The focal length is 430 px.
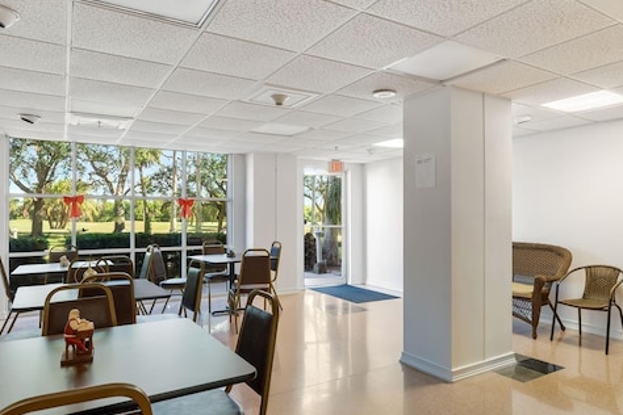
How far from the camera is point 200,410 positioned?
6.30 ft

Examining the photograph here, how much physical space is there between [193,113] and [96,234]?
3.44 metres

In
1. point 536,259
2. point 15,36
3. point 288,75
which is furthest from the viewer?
point 536,259

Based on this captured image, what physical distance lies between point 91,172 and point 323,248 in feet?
15.4

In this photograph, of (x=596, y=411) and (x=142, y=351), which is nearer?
(x=142, y=351)

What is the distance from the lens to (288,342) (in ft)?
15.6

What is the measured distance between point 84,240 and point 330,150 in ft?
13.7

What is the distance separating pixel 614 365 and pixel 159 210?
657 cm

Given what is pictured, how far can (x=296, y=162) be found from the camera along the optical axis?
26.0 ft

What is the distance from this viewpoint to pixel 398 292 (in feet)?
25.7

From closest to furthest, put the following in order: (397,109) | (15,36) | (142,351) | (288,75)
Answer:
1. (142,351)
2. (15,36)
3. (288,75)
4. (397,109)

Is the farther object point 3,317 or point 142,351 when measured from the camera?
point 3,317

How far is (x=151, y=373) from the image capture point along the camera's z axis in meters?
1.67

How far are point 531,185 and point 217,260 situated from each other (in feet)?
14.2

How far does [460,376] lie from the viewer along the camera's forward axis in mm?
3612

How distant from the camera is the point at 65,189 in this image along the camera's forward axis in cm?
672

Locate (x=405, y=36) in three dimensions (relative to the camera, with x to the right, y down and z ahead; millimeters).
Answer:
(574, -1045, 2684)

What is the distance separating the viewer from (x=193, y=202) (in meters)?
7.70

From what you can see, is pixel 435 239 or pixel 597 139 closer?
pixel 435 239

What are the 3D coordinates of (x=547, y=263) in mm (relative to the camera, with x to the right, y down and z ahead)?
(2919, 694, 5338)

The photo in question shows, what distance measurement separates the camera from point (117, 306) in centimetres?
311

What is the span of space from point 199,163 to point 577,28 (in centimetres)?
636

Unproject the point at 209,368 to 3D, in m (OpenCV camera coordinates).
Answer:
(-0.41, 0.64, 1.72)
